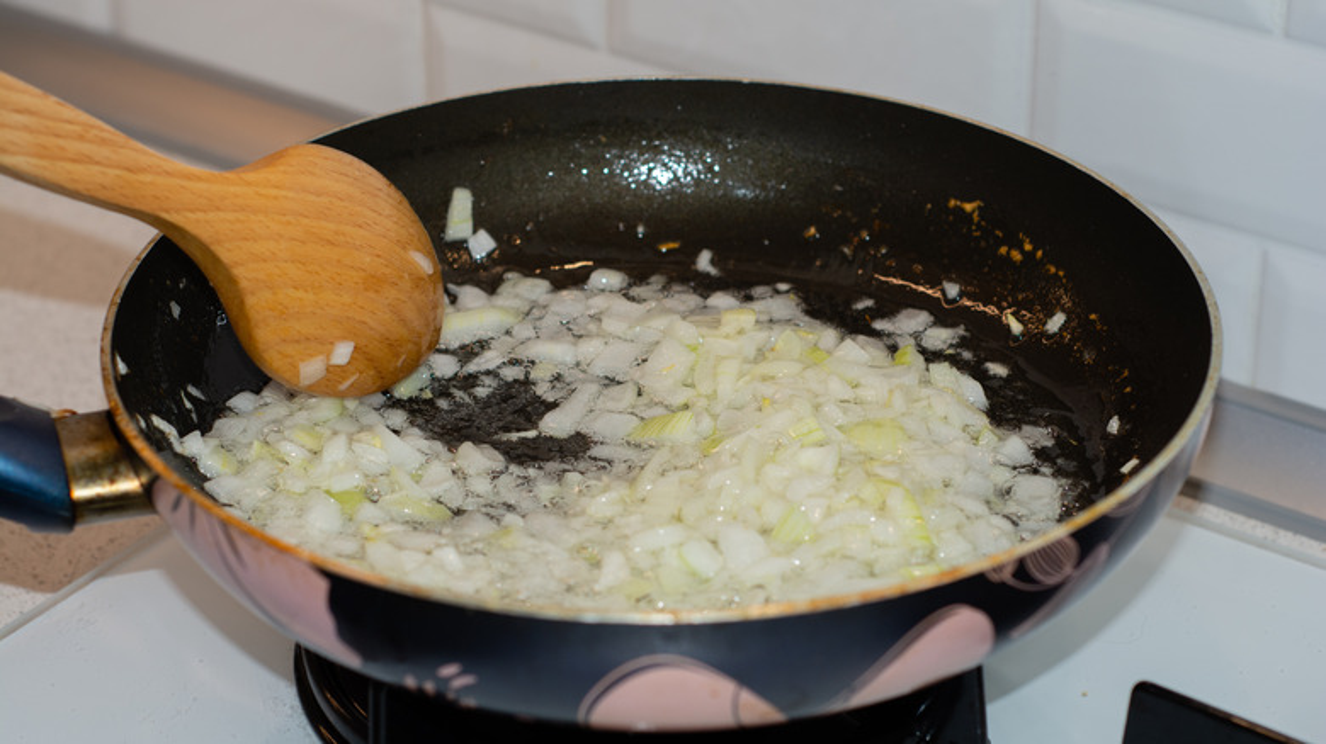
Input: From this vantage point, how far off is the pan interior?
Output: 605 mm
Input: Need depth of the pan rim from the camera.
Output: 399 mm
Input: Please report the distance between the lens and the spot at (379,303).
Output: 524 mm
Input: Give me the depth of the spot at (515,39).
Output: 683 mm
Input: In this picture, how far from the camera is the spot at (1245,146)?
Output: 555 mm
